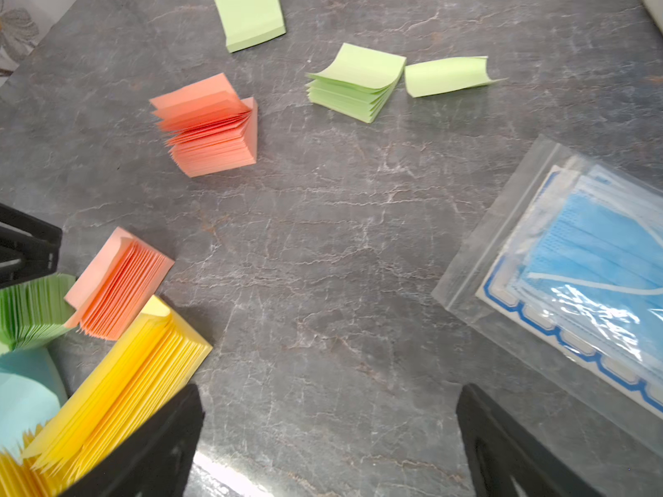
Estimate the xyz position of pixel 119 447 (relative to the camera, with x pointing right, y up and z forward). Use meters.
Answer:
(-0.051, -0.045, 0.068)

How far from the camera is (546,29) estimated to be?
281 mm

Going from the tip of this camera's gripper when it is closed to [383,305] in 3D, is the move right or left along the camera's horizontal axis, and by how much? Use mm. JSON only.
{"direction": "right", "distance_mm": 42}

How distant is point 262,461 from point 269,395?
39 mm

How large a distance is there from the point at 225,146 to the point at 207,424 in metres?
0.231

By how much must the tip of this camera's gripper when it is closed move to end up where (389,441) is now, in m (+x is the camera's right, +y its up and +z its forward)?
(0.039, -0.073, 0.095)

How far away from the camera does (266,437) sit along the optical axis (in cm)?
20.8

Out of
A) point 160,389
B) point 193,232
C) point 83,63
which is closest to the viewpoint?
point 160,389

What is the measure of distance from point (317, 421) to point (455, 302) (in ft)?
0.422

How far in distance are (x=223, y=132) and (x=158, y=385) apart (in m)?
0.215

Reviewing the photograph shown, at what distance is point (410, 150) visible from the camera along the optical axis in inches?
10.43

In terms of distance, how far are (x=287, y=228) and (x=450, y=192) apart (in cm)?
14.8

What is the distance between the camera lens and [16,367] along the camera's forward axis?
236 mm

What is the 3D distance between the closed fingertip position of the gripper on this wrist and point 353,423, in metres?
0.124

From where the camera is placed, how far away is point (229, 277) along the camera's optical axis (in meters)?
0.259

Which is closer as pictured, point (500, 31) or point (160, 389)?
point (160, 389)

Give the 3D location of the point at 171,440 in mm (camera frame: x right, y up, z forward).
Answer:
(-46, -51, 81)

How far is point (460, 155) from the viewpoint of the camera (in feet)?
0.829

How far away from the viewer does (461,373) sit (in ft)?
0.643

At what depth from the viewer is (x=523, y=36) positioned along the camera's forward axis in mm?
284

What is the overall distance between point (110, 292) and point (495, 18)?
0.457 meters

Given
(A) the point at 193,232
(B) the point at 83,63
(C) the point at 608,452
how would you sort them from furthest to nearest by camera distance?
(B) the point at 83,63, (A) the point at 193,232, (C) the point at 608,452

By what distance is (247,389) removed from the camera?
0.222 m

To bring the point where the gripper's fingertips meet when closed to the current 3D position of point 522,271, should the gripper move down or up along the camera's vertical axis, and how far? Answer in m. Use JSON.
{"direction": "up", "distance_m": 0.033}

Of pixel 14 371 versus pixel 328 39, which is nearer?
pixel 14 371

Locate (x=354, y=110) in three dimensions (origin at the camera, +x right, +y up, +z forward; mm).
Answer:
(24, 132, 283)

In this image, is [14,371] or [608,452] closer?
[608,452]
